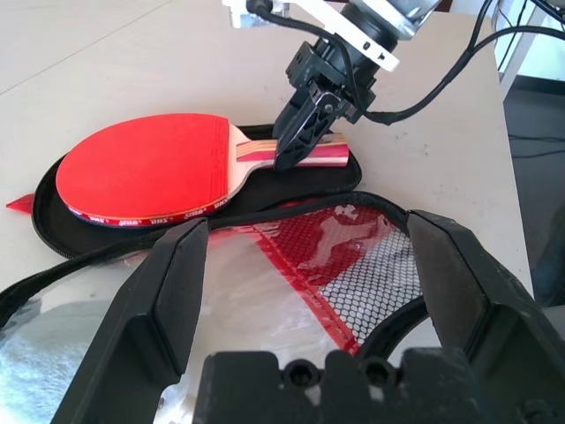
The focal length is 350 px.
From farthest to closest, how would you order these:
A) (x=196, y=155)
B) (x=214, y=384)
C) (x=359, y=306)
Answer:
1. (x=196, y=155)
2. (x=359, y=306)
3. (x=214, y=384)

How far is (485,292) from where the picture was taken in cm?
8.0

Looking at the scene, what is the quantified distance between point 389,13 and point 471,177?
0.18m

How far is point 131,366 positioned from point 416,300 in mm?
191

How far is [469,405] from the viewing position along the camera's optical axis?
0.05 m

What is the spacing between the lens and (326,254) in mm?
252

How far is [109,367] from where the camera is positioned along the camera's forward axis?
0.07 metres

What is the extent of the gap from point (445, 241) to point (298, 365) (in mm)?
60

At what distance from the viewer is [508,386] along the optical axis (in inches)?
2.97

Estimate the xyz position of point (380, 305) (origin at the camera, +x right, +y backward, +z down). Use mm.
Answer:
(63, -224, 58)

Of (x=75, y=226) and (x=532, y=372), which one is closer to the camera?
(x=532, y=372)

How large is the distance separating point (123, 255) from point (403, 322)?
19.7 cm

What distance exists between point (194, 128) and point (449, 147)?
0.27 m

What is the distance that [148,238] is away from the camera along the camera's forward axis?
0.26 meters

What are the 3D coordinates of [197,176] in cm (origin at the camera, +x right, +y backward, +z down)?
(-7.2, -29.3, -3.2)

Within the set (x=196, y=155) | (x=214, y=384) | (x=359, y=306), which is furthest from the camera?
(x=196, y=155)

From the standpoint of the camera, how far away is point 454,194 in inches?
12.78

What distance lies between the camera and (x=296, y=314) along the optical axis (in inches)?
9.07

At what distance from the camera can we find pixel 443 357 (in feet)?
0.20

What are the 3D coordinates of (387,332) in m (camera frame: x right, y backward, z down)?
(0.062, -0.207, 0.070)

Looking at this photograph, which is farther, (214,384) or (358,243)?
(358,243)

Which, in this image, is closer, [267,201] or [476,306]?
[476,306]

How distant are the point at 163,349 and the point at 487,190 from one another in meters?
0.34
